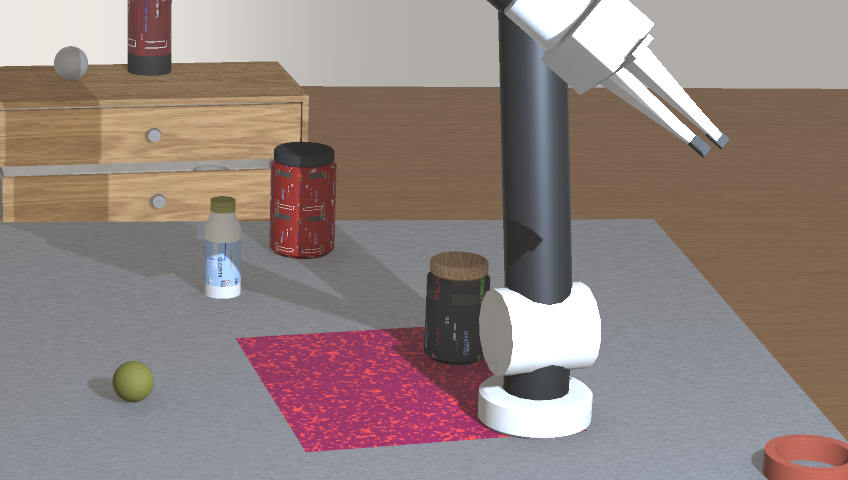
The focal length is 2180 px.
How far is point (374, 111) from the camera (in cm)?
663.4
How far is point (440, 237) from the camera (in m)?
2.884
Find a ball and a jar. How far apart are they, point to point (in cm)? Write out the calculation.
Ball: at (133, 381), depth ≈ 224.9 cm
Jar: at (455, 307), depth ≈ 239.2 cm
Offset across the image ≈ 34.2 cm
Depth offset = 239.2 − 224.9 = 14.3 cm
Total distance = √(offset across the image² + depth offset²) = √(34.2² + 14.3²) = 37.1 cm
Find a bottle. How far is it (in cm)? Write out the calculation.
Location: (222, 250)
Edges: (221, 298), (223, 196)
Apparent size = √((223 − 221)² + (298 − 196)²) = 102 px
True size ≈ 12.3 cm
Distance = focal length × true size / apparent size = 2180 × 12.3 / 102 = 262.9 cm
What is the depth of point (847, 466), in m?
2.119
